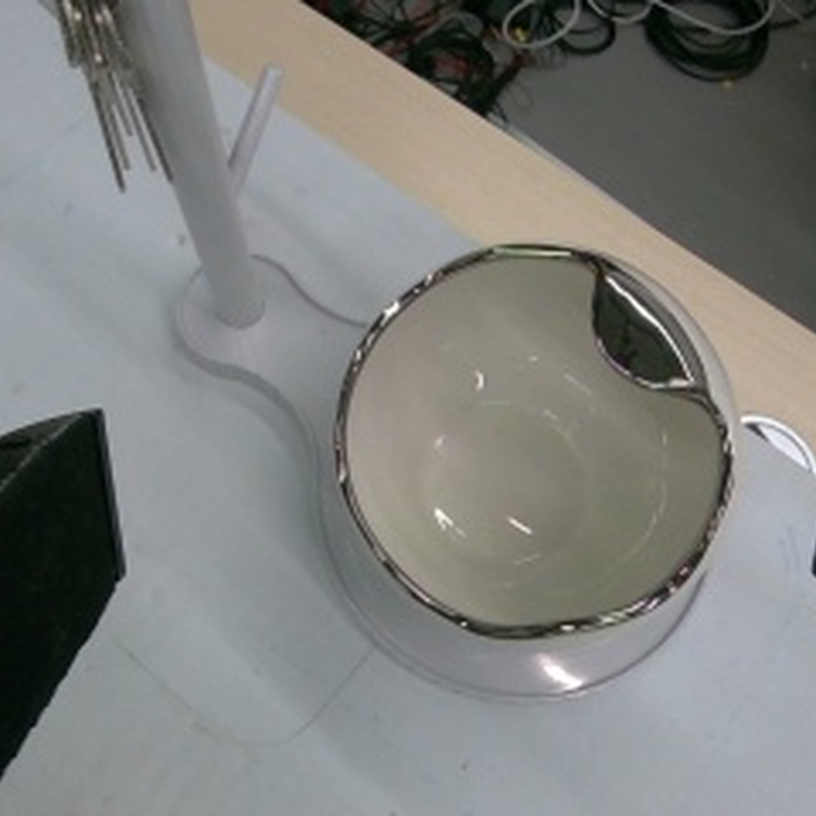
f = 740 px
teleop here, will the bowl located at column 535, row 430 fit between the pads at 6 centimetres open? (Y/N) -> N
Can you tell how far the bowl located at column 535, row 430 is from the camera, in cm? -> Estimated at 31.1 centimetres.
